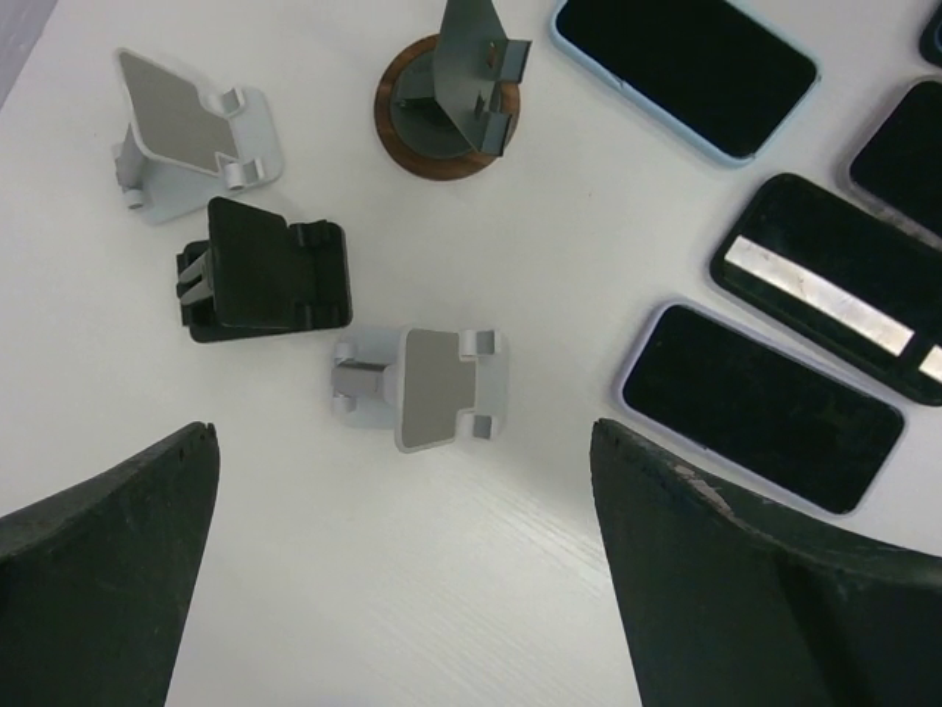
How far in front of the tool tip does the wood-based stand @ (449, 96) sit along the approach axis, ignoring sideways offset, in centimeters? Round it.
21
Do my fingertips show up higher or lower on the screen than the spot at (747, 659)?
higher
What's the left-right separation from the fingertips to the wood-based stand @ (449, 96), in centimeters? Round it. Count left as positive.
-2
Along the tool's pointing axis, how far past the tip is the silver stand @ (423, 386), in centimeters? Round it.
12
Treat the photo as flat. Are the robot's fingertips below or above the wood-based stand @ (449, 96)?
below
